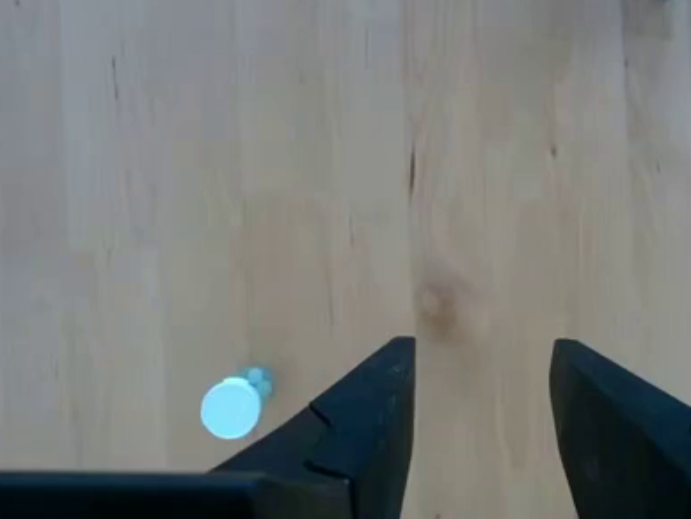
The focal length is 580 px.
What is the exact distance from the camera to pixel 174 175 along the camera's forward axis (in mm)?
340

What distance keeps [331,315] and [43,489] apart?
11.86 inches

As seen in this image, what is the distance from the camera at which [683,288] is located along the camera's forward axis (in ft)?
1.11

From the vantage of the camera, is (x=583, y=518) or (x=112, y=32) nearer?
(x=583, y=518)

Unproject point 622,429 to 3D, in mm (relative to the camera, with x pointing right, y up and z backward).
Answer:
(36, -22, -70)

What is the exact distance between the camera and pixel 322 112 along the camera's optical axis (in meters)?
0.34

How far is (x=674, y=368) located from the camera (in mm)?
338

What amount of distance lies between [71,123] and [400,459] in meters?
0.32

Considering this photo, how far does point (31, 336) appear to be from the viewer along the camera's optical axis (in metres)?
0.34

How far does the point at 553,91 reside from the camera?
1.116 ft

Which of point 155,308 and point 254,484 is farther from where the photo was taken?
point 155,308

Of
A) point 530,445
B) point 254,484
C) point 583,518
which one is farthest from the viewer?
point 530,445

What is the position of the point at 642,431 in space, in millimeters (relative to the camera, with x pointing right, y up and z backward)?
(36, -21, -65)

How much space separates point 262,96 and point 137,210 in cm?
9.4

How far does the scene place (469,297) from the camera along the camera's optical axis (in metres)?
0.34

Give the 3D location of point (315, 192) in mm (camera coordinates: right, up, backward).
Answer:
(-16, 38, -339)

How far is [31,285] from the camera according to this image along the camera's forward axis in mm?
339

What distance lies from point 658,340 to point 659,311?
1.8 centimetres

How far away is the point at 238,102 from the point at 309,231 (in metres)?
0.08

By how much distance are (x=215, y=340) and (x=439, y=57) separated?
210 mm

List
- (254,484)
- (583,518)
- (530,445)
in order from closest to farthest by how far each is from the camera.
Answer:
(254,484), (583,518), (530,445)

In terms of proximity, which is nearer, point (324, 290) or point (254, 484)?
point (254, 484)

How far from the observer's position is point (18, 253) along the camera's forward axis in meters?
0.34
